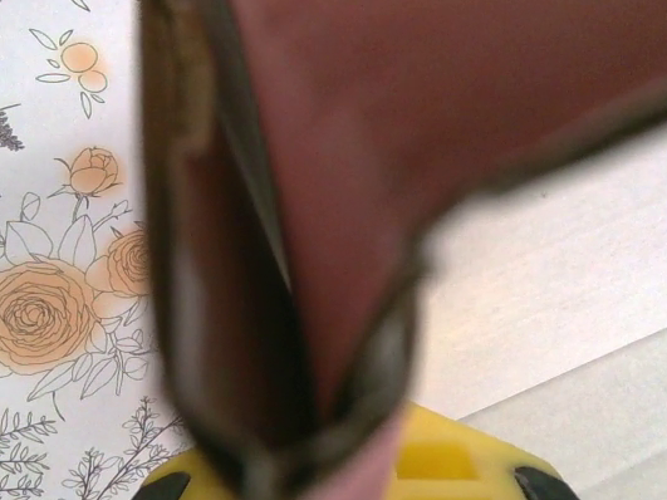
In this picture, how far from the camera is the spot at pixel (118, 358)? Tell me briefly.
Estimated at 7.7 inches.

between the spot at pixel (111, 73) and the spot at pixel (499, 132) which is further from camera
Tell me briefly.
The spot at pixel (111, 73) is the more distant one.

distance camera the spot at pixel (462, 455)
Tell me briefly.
Looks like 2.7 inches.

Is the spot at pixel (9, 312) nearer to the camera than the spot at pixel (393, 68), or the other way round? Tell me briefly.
That would be the spot at pixel (393, 68).

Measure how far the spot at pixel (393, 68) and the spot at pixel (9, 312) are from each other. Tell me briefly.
approx 6.3 inches

